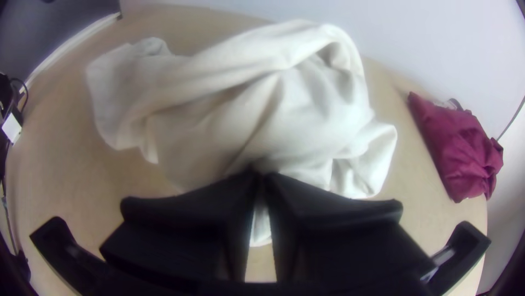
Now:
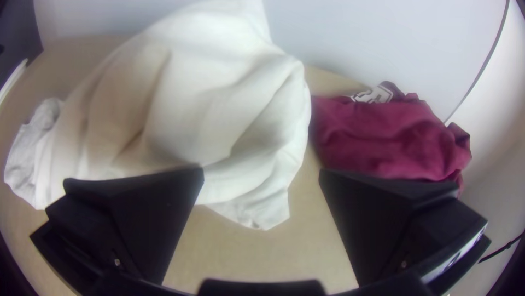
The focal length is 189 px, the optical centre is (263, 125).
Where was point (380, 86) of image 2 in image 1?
[449, 101]
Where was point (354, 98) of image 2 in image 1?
[434, 103]
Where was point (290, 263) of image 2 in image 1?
[414, 182]
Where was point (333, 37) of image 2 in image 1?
[418, 60]
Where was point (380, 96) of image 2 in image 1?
[449, 107]
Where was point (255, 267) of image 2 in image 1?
[399, 180]
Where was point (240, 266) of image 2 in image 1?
[391, 177]
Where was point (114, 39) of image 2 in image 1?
[245, 15]
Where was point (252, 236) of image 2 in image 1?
[396, 161]
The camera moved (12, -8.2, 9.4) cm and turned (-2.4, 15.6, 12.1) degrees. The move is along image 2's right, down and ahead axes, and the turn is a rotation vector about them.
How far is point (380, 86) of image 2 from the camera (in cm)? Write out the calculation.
In image 1: (449, 101)
Lens distortion: too large to triangulate
Depth ≈ 26.8 cm
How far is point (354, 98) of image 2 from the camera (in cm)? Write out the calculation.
In image 1: (434, 103)
Lens distortion: too large to triangulate
Depth ≈ 24.0 cm
